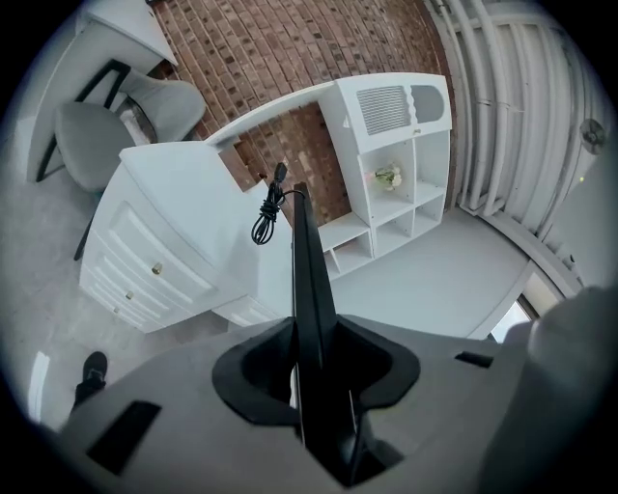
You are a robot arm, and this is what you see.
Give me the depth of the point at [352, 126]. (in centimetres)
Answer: Roughly 45.4 centimetres.
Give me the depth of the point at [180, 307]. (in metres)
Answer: The point at [180, 307] sits about 0.338 metres away.
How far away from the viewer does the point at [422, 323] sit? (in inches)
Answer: I'd say 29.0 inches.
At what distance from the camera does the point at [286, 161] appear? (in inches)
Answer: The camera is 30.5 inches from the point at [286, 161].
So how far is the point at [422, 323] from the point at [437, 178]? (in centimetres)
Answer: I'd say 98.7 centimetres.
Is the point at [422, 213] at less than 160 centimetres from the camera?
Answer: Yes.
